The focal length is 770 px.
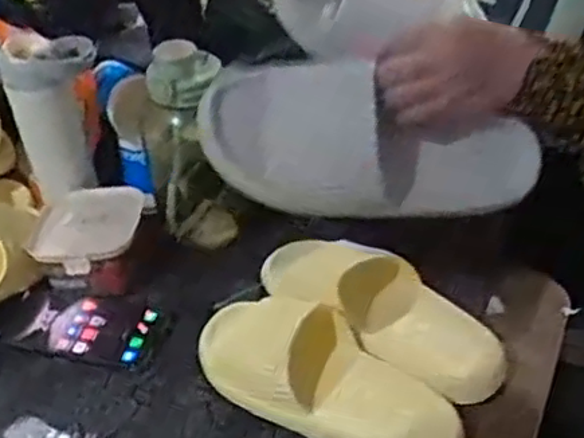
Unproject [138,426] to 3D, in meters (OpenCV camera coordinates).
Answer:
(-0.129, 0.174, 0.644)

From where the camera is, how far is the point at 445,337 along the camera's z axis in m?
0.678

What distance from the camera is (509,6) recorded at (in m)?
0.989

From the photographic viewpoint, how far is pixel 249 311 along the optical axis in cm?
70.5

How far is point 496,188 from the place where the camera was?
60.5cm

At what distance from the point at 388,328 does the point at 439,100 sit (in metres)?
0.212

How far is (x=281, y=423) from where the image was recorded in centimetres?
63.3

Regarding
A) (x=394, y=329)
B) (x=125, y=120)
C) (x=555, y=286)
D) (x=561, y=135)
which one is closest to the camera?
(x=561, y=135)

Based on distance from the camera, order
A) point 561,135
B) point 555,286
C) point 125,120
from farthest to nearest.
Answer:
1. point 125,120
2. point 555,286
3. point 561,135

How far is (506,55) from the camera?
1.857 feet

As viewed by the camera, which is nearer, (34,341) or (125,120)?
(34,341)

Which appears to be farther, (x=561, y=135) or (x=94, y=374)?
(x=94, y=374)

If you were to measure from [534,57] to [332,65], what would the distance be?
150mm

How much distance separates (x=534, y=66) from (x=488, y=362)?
0.255m

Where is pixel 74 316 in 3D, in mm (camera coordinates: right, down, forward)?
(-212, 95, 747)

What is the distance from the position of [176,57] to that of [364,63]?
0.227 meters

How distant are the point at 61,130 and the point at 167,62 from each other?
0.588 ft

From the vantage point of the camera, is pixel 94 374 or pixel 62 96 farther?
pixel 62 96

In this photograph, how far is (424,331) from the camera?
681 mm

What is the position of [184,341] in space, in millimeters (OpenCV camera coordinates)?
(-101, 116, 723)

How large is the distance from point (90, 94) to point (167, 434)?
0.391 meters

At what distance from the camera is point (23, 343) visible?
73.7 cm

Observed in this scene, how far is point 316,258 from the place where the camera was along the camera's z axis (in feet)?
2.488
